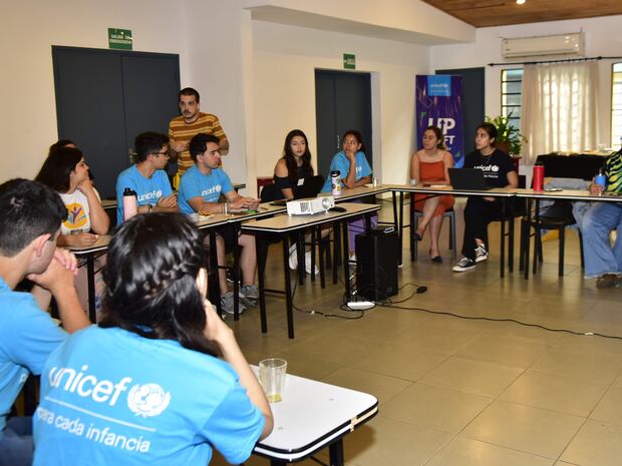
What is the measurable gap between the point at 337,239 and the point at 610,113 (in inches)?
258

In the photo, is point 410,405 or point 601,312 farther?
point 601,312

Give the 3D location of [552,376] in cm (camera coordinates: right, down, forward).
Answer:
(124, 74, 366)

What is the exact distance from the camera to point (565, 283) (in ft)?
18.3

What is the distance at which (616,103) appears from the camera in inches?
415

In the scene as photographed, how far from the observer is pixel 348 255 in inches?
230

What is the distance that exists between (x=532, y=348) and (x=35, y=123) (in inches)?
181

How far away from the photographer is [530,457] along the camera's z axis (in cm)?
280

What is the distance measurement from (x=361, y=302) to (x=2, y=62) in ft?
11.9

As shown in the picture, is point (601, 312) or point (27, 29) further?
point (27, 29)

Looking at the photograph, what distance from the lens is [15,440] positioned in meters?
1.83

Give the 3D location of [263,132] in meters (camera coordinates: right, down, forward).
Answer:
(-0.58, -1.23, 8.76)

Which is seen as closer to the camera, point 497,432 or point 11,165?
point 497,432

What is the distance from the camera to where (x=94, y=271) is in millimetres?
4300

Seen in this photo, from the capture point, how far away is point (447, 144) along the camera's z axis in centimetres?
1155

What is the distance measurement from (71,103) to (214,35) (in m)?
1.67

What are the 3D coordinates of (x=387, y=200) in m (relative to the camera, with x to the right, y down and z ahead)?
(1.17, -0.49, 10.90)

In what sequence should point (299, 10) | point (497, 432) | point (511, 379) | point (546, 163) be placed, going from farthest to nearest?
point (546, 163) > point (299, 10) > point (511, 379) > point (497, 432)

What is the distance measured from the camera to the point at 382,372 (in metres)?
3.81

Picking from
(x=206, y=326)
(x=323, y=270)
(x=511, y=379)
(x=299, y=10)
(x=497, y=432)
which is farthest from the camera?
(x=299, y=10)

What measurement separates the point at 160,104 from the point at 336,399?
622 cm

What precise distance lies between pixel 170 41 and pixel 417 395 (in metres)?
5.36

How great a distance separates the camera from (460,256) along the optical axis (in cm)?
677
